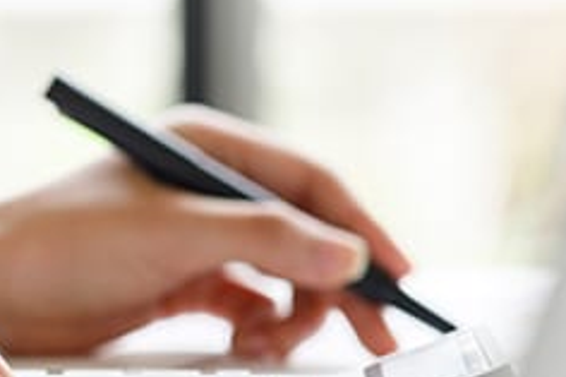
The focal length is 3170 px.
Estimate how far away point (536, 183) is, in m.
0.483
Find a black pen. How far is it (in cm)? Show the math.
Pixel: (212, 181)
Endpoints: (49, 90), (452, 330)
Span in pixels = sqrt((452 - 49)^2 + (330 - 90)^2) = 469 px
Actual span: about 14.4 cm
Depth = focal length * actual span / span in pixels = 3170 * 14.4 / 469 = 97.3 cm
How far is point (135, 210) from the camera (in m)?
0.976
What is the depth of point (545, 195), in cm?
48.5
